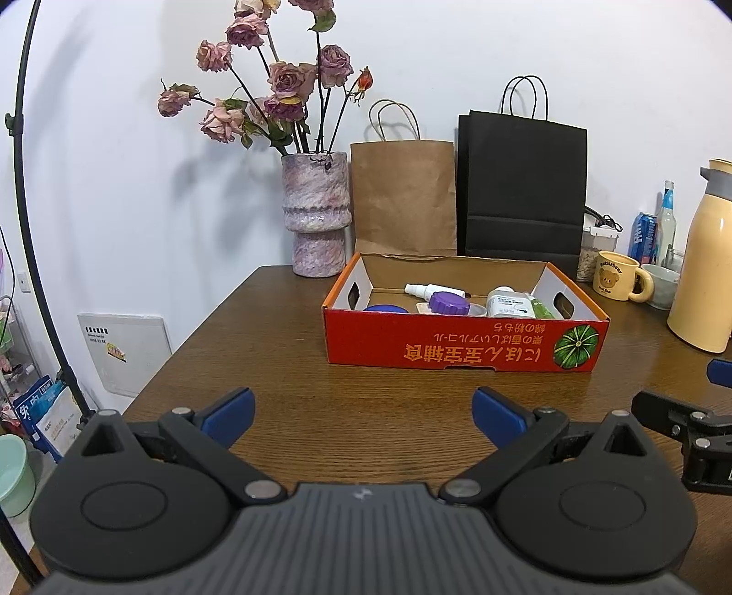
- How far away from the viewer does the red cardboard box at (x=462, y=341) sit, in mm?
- roughly 348 mm
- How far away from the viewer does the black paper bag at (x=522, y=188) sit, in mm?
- roughly 561 mm
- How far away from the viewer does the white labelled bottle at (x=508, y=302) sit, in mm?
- roughly 428 mm
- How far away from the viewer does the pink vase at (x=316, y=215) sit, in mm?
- roughly 598 mm
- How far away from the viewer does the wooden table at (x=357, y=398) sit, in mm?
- roughly 331 mm
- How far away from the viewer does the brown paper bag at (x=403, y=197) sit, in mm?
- roughly 634 mm
